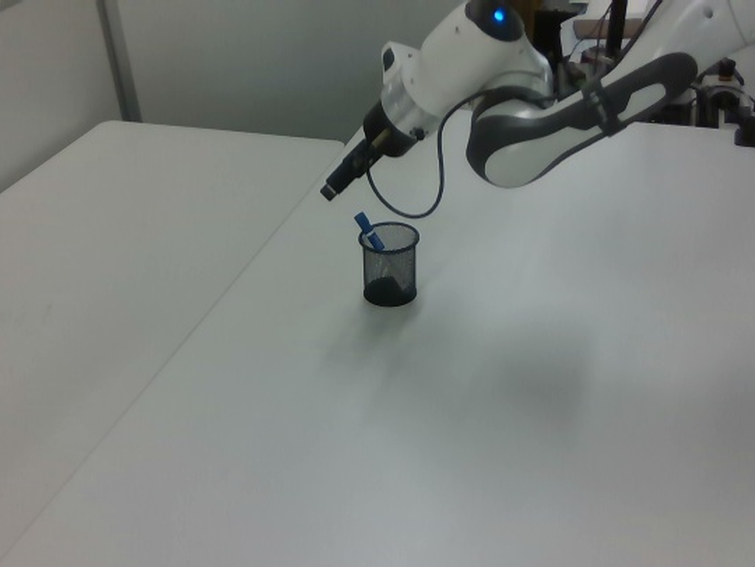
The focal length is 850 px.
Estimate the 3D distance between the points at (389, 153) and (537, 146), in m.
0.222
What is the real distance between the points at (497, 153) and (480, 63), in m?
0.102
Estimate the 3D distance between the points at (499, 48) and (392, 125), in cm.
19.2
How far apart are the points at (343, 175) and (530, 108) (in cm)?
26.8
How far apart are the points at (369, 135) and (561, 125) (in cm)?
26.5
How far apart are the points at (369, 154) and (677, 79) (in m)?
0.388
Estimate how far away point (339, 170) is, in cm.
112.7
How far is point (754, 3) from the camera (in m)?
0.850
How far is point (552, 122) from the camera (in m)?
0.943
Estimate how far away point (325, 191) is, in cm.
118.9
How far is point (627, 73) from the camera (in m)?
0.902
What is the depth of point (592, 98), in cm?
91.9
